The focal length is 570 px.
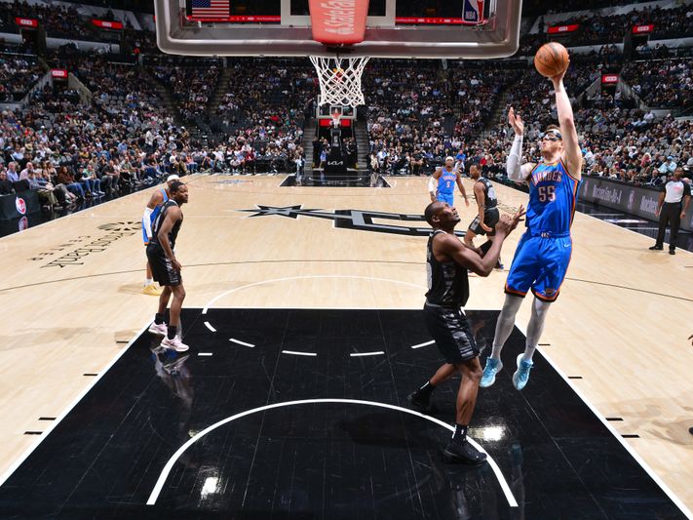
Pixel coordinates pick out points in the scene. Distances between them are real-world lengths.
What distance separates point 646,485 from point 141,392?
402 cm

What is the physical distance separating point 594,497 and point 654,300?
522 cm

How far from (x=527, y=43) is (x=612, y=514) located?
129ft

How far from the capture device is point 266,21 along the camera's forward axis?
26.8 feet

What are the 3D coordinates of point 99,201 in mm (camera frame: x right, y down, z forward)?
(-7363, -1747, 16925)

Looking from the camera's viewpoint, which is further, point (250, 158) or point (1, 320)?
point (250, 158)

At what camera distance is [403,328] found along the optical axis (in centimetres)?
672

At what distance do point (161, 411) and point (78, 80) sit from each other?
104ft

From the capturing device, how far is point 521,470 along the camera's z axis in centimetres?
393

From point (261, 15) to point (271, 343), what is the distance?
4821 mm

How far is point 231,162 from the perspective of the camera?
26796 mm

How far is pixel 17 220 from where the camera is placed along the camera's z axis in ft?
44.4

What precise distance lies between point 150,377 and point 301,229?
25.8ft

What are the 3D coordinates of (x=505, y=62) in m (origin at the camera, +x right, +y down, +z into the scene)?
(10.39, -12.87, 37.22)

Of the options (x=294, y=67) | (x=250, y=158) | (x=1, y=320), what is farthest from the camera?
(x=294, y=67)

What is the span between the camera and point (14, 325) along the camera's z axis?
6746mm

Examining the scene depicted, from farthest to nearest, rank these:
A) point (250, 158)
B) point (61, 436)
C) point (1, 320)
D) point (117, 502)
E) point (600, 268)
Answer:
1. point (250, 158)
2. point (600, 268)
3. point (1, 320)
4. point (61, 436)
5. point (117, 502)

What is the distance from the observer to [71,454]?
13.3 feet

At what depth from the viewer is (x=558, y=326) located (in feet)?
22.8

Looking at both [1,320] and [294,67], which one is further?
[294,67]

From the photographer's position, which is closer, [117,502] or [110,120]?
[117,502]

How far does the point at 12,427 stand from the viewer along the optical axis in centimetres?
443

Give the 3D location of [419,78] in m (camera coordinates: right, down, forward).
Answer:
(4.62, -11.46, 35.93)
